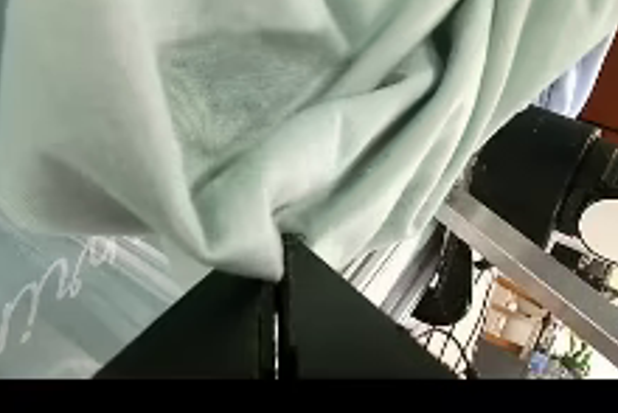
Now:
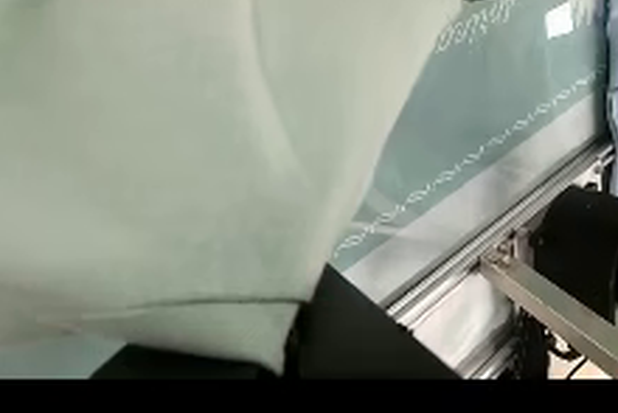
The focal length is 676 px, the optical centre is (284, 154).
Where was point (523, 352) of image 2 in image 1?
[449, 274]
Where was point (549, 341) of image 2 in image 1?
[471, 259]
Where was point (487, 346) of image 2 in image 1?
[414, 272]
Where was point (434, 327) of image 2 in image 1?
[381, 274]
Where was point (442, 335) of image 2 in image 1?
[384, 278]
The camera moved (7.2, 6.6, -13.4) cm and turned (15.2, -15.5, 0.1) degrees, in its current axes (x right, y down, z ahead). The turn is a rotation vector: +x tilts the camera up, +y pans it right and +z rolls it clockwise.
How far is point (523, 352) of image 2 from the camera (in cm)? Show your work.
Same point in image 1: (449, 274)
Lens distortion: small
Corrected for the turn = (449, 274) rotated by (-15.2, 15.5, -0.1) degrees = (692, 502)
Parallax in x = 692 - 523 = 169 px
Pixels from centre = 692 - 284 = 408 px
Depth = (focal length * move right - pixels from centre * move ahead) / parallax = (676 * 7.2 - 408 * (-13.4)) / 169 = (4867.2 - (-5467.2)) / 169 = 10334.4 / 169 = 61.2 cm
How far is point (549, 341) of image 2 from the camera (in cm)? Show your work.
Same point in image 1: (471, 259)
Lens distortion: small
Corrected for the turn = (471, 259) rotated by (-15.2, 15.5, -0.1) degrees = (720, 484)
Parallax in x = 720 - 549 = 171 px
Pixels from centre = 720 - 284 = 436 px
Depth = (focal length * move right - pixels from centre * move ahead) / parallax = (676 * 7.2 - 436 * (-13.4)) / 171 = (4867.2 - (-5842.4)) / 171 = 10709.6 / 171 = 62.6 cm
